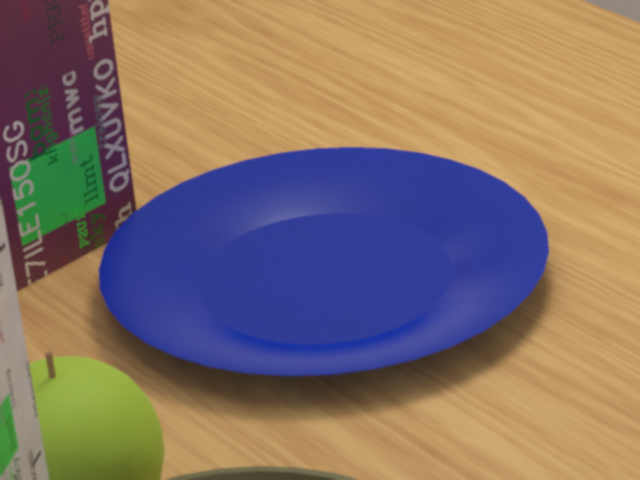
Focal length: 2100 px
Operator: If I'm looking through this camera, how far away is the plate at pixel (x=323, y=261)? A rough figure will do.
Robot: 924 millimeters
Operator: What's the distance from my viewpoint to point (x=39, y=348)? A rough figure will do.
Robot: 887 millimeters
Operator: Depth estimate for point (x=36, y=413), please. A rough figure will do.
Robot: 701 millimeters
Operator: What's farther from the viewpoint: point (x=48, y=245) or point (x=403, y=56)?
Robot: point (x=403, y=56)
